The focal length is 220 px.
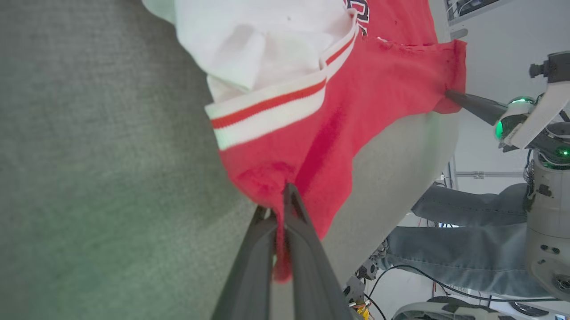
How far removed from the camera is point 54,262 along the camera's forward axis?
3.70 inches

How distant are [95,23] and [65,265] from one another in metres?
0.119

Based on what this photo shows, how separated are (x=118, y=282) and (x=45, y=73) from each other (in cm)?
10.8

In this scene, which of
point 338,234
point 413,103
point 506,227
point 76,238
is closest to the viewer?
point 76,238

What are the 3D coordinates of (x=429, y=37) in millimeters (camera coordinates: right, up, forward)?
(236, 184, 343)

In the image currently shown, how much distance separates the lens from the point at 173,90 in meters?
0.125

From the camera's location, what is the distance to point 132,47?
0.377ft

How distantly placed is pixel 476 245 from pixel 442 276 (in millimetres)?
131

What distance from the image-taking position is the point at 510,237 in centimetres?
56.0

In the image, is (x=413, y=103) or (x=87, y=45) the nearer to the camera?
(x=87, y=45)

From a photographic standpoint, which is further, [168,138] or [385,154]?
[385,154]

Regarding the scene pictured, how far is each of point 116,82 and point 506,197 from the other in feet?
3.688

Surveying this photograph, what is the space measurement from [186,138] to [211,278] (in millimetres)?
91

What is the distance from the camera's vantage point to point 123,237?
11.0cm

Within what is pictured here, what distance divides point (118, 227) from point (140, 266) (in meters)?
0.025

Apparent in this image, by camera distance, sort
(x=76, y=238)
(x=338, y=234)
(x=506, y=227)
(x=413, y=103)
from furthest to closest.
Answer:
1. (x=506, y=227)
2. (x=413, y=103)
3. (x=338, y=234)
4. (x=76, y=238)

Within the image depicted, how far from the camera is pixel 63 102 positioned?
98 mm

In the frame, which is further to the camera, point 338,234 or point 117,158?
point 338,234

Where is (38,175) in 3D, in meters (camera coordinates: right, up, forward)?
(-0.109, -0.011, 0.092)

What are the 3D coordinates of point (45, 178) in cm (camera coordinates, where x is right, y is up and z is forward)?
(-10.7, -1.2, 9.4)

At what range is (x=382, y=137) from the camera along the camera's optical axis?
0.278 metres

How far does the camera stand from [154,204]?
11.9 centimetres

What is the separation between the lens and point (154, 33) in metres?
0.121
